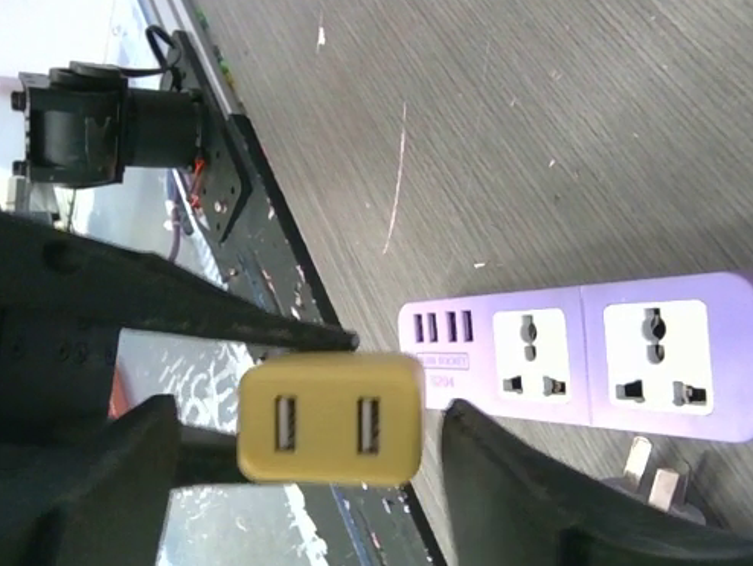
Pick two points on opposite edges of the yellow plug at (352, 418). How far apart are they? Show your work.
Real size ≈ 3.9 cm
Edges: (238, 418), (421, 418)
Apparent size = 421 − 238 = 183 px
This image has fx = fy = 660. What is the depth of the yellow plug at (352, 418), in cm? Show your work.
Distance from the camera = focal length × real size ÷ apparent size = 660 × 3.9 ÷ 183 = 14.1 cm
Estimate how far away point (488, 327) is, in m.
0.26
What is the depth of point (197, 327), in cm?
15.9
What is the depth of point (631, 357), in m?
0.21
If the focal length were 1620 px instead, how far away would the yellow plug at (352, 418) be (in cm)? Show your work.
Distance from the camera = focal length × real size ÷ apparent size = 1620 × 3.9 ÷ 183 = 34.5 cm
